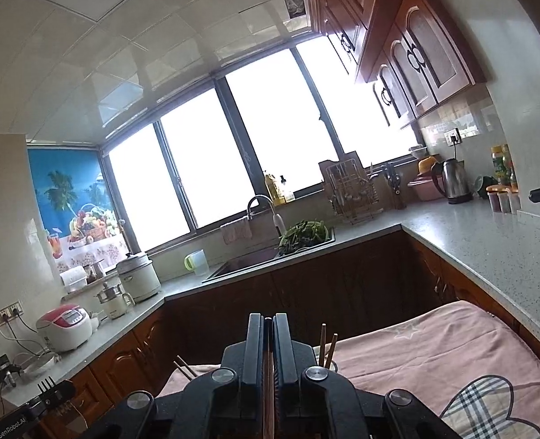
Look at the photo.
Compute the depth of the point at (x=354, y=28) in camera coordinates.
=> 1074 millimetres
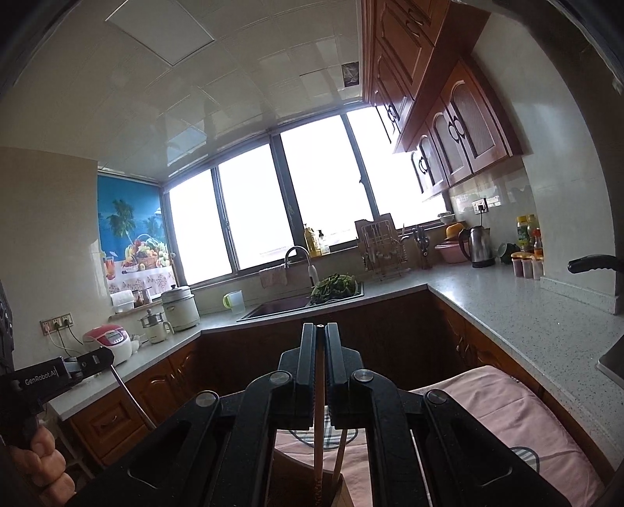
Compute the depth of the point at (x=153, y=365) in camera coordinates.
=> 956 millimetres
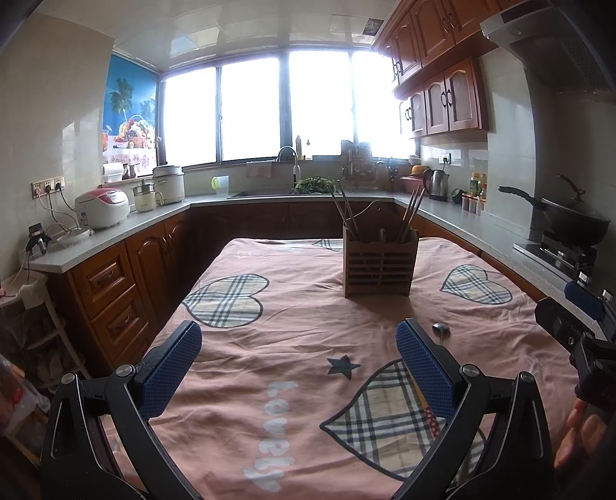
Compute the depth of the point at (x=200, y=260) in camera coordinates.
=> 1669 millimetres
